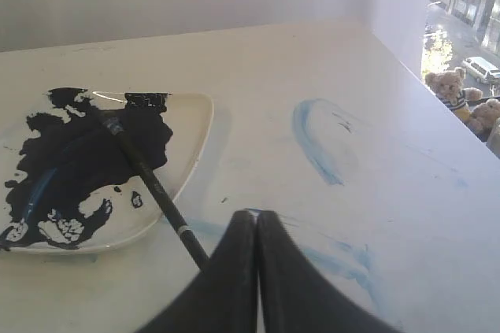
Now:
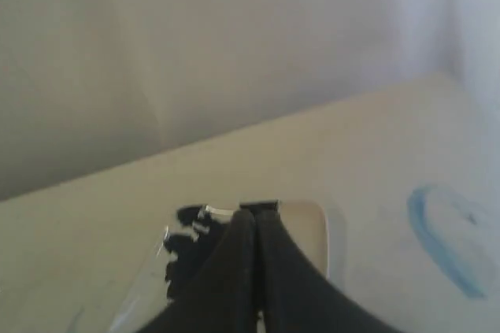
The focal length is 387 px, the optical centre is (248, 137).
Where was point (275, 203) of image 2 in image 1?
[165, 95]
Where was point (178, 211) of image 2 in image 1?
[51, 91]
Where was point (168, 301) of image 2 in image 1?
[17, 172]
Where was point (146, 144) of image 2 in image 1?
[35, 38]
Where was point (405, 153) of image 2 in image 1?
[303, 74]
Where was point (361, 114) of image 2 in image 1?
[270, 40]
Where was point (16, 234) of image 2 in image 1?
out of view
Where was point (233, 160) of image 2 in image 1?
[130, 62]
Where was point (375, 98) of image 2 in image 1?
[288, 30]
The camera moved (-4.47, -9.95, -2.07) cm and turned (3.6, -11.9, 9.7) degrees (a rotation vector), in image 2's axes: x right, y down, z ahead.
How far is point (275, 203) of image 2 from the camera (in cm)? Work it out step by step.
In image 1: (165, 95)
Lens distortion: small
With the camera's turn undone = (165, 95) rotated by (-3.6, 11.9, -9.7) degrees = (243, 128)
Shift in y = 128 - 203 = -75 px
Pixels from centre = 128 - 137 = -9 px
Depth = (focal length * move down - pixels from centre * move ahead) / shift = (387 * (-9.95) - (-9) * (-2.07)) / (-75) = (-3850.65 - 18.63) / (-75) = -3869.28 / (-75) = 51.6 cm
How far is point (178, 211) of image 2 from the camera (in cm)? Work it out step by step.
In image 1: (51, 91)
Lens distortion: small
With the camera's turn undone = (51, 91) rotated by (-3.6, 11.9, -9.7) degrees = (141, 143)
Shift in y = 143 - 211 = -68 px
Pixels from centre = 143 - 137 = 6 px
Depth = (focal length * move down - pixels from centre * move ahead) / shift = (387 * (-9.95) - 6 * (-2.07)) / (-68) = (-3850.65 - (-12.42)) / (-68) = -3838.23 / (-68) = 56.4 cm
